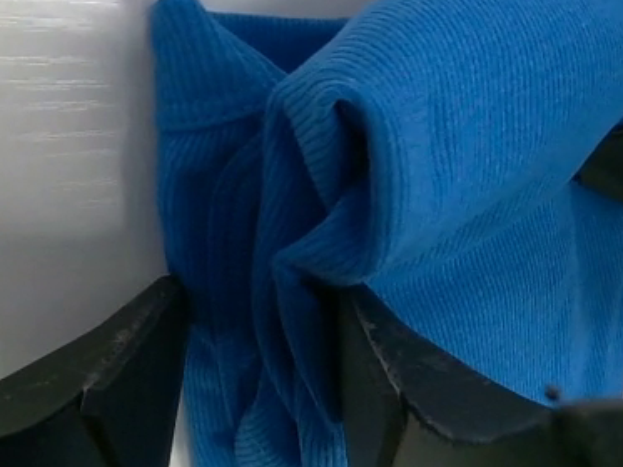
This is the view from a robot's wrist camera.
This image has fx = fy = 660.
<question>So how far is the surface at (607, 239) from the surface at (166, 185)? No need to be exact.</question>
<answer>Close to 147 mm.</answer>
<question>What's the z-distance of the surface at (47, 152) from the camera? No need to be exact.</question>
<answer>It's 119 mm away.</answer>
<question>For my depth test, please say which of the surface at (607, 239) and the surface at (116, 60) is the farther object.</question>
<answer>The surface at (607, 239) is the farther one.</answer>
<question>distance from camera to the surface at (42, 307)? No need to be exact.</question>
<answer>About 131 mm.</answer>
